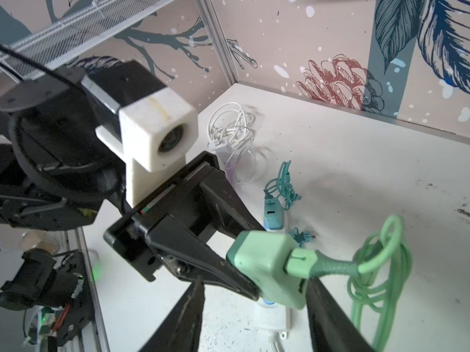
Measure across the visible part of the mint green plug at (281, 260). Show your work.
Actual size ≈ 3.5 cm
Endpoints: (256, 284), (297, 246)
Size in the image = sqrt((297 - 256)^2 + (284 - 246)^2) = 56 px
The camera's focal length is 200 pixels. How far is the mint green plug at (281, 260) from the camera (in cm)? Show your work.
Distance = focal length * actual size / size in the image = 200 * 3.5 / 56 = 12.5 cm
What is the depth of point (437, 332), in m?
0.249
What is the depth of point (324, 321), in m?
0.073
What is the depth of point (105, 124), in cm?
10.7
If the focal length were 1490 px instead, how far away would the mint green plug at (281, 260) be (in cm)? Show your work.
Distance = focal length * actual size / size in the image = 1490 * 3.5 / 56 = 93.1 cm
